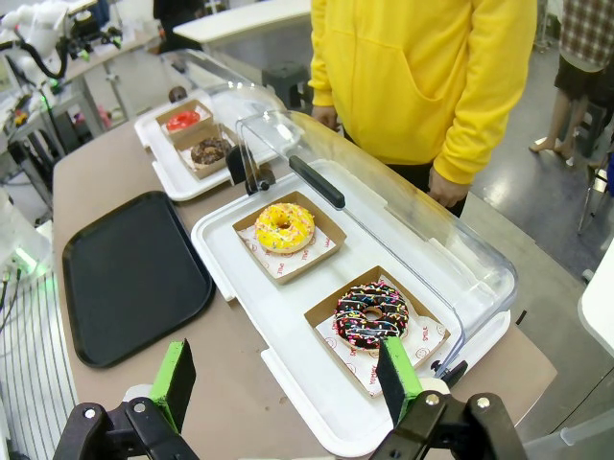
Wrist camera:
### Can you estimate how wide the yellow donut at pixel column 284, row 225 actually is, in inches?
roughly 3.7 inches

